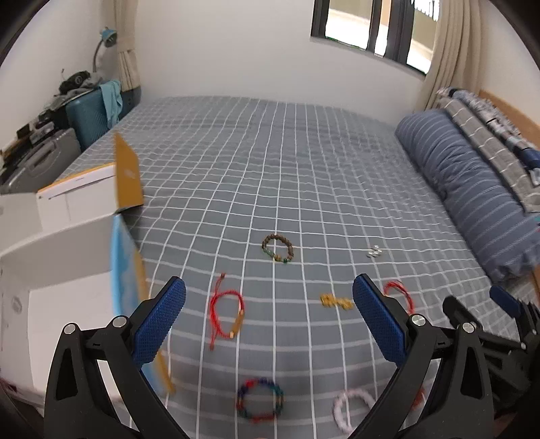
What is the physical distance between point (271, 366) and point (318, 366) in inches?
2.58

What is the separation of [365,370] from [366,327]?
72mm

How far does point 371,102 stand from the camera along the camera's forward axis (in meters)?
0.920

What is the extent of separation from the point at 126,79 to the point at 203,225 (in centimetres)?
106.8

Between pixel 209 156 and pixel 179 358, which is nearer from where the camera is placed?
pixel 179 358

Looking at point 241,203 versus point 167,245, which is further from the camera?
point 241,203

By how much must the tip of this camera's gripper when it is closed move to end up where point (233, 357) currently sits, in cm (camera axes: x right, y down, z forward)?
(-4.7, 14.6, 10.1)

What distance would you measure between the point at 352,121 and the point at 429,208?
23.42 inches

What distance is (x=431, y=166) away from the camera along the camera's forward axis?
624mm

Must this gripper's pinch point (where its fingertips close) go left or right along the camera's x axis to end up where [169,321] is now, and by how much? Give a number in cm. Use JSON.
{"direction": "left", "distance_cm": 4.9}

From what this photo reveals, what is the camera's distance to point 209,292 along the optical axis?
0.296 m

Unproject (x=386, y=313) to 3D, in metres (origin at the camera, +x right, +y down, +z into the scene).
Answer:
(0.050, 0.039, 0.072)

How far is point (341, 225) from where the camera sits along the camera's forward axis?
442 mm

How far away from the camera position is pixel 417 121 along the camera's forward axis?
0.690 meters

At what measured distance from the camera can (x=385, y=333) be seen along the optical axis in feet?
0.227

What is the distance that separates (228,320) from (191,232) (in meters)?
0.187

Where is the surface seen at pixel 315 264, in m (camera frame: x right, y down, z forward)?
(0.082, 0.075, 0.356)

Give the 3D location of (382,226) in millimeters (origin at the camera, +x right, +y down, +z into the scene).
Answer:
(276, 10, 453)

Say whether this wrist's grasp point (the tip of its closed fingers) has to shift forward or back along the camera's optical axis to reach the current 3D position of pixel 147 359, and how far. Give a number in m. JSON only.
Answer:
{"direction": "back", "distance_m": 0.072}

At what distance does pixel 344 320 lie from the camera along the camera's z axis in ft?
0.917

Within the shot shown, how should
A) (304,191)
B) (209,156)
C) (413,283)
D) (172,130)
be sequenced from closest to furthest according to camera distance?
1. (413,283)
2. (304,191)
3. (209,156)
4. (172,130)

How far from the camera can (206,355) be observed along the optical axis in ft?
0.744

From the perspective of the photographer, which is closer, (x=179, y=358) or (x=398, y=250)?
(x=179, y=358)

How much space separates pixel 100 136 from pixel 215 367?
43.89 inches

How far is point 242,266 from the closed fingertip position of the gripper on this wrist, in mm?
217

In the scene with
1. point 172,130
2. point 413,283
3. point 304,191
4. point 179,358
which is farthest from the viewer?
point 172,130

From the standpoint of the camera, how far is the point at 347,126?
867 millimetres
